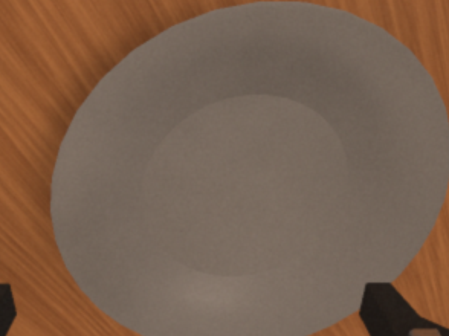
Pixel (41,321) — how much sideways and how much up or down to line up, in centimeters? Round it. Digits only. Count right and down as positive.
Answer: [-9, 10]
I'd like to know the vertical offset, gripper frame, from my fingers' line to pixel (188,100). Answer in centimeters. Round it. Digits only. Count down as positive.
Answer: -3
Determine if the end effector, advanced 5 cm along its pointing direction, would still be short of the plate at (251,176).
Answer: Yep
Is the plate leftwards compared to the claw?
Answer: Nope
how far till the fingertips are even with pixel (41,321)
Answer in centimeters. Round it. Digits only.
Answer: 10
Along the approach direction, how far is pixel (188,100) past the fingertips, in centimeters? Round it. Digits only.
Answer: 9
